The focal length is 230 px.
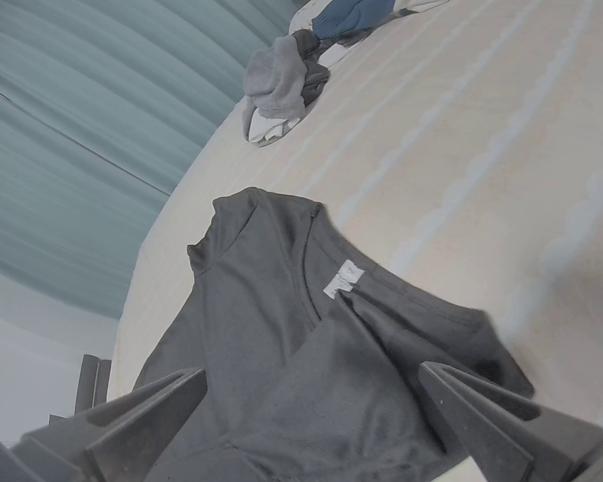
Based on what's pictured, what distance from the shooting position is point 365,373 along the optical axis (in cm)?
12.6

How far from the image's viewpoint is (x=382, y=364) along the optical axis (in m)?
0.122

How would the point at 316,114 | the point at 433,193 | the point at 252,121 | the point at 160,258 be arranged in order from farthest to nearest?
the point at 160,258 > the point at 252,121 > the point at 316,114 > the point at 433,193

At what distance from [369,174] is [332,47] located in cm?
41.0

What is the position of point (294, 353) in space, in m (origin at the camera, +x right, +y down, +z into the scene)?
(-0.006, 0.089, 0.174)

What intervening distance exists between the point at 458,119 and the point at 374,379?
215 mm

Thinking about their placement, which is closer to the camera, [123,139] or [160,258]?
[160,258]

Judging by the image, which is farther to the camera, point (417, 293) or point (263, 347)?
point (263, 347)

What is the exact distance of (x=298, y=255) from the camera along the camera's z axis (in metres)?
0.226

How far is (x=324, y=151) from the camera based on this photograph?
0.286 meters

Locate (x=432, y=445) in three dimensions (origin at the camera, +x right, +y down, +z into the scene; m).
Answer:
(0.064, 0.100, 0.081)

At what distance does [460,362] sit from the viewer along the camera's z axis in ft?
0.312

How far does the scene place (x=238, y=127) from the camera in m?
0.733

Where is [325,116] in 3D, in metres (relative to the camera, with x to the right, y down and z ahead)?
(0.036, -0.189, 0.332)

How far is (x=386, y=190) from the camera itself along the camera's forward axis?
0.191m

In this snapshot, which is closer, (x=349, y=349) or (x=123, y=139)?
(x=349, y=349)

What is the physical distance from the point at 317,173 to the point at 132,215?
181.4 centimetres

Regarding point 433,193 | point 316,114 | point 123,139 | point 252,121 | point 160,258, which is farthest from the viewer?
point 123,139

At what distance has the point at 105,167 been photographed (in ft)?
4.229

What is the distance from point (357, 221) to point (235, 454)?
0.238m

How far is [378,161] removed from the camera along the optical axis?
8.41 inches

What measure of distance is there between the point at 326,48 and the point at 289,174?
348mm

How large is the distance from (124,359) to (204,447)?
68.0cm
